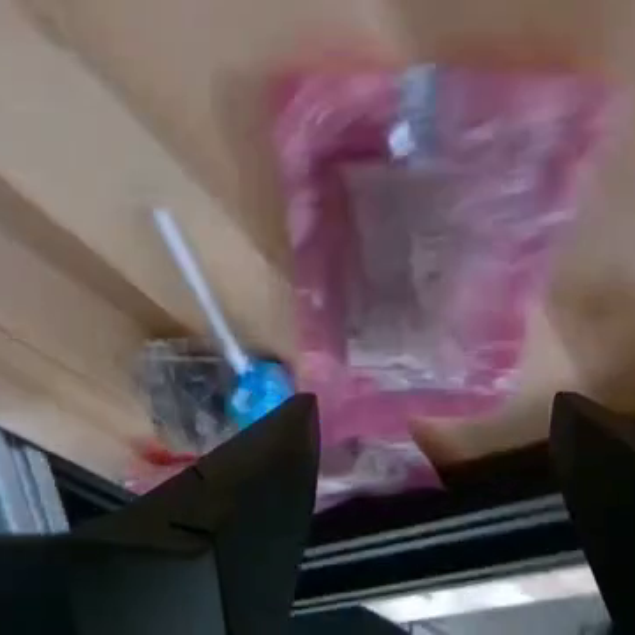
Query: If only the right half of the picture were blacked out, would the flat pink packet seen at <422, 265> be mostly blacked out too?
Result: yes
Query: If the gripper were directly over the flat pink packet seen at <422, 265> but should be over the blue-wrapped lollipop seen at <256, 388>, which way should it shift to correct the error, right or left?
Result: left
